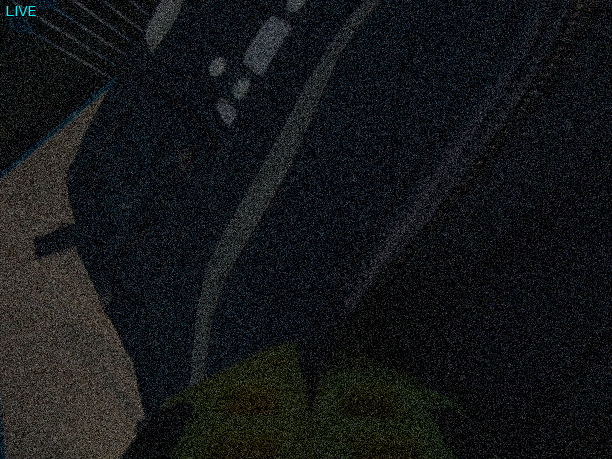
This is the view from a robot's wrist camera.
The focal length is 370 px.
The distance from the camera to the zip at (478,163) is 7 cm.
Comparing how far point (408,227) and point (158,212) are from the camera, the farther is point (158,212).
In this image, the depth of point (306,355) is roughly 8 cm.
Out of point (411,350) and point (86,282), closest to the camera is point (411,350).
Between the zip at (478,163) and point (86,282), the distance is 42 cm.
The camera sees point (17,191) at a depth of 47 cm.
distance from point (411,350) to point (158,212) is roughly 23 cm
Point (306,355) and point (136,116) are 27 cm apart.
